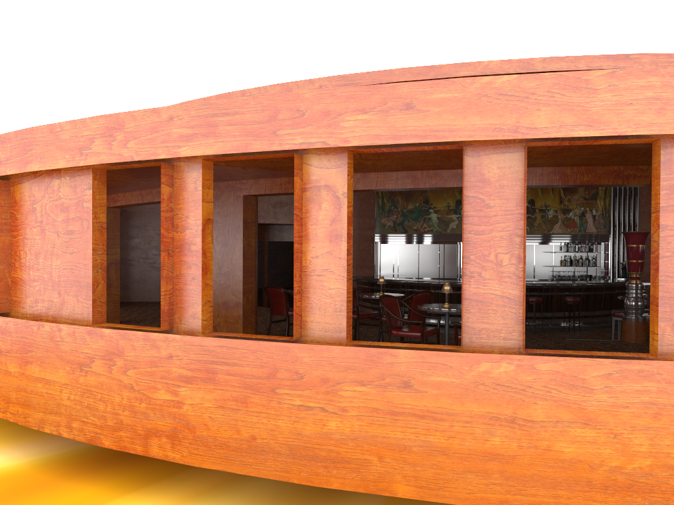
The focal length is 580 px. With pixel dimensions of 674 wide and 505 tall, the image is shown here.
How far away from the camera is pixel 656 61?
637 cm

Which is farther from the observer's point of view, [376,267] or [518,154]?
[376,267]

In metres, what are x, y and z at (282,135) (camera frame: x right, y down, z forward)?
(-0.42, -0.95, 4.44)

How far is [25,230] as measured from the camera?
6.20 m

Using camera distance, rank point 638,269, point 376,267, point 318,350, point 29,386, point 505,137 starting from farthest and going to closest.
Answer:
point 376,267
point 638,269
point 29,386
point 318,350
point 505,137

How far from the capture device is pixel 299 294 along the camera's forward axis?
4581 millimetres

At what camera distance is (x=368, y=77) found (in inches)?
279

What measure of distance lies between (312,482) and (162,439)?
1.39m

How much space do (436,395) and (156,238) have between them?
12.2 metres

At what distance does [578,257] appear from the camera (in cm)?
1584

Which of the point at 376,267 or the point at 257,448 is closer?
the point at 257,448

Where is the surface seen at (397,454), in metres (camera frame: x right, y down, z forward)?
(0.44, 1.39, 4.18)

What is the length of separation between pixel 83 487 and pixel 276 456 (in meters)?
2.18

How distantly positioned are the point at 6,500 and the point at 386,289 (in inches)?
406

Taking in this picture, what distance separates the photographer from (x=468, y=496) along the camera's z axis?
13.3ft

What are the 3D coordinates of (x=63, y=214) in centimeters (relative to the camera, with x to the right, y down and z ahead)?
(-272, -46, 581)

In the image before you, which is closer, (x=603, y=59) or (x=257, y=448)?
(x=257, y=448)

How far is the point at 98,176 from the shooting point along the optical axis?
5394 mm

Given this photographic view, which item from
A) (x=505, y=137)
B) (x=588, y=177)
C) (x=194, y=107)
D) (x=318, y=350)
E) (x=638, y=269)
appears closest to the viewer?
(x=505, y=137)

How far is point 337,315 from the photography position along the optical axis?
453 centimetres

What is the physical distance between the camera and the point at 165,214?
16.4ft

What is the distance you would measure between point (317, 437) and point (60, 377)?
272cm

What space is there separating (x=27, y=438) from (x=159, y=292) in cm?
838
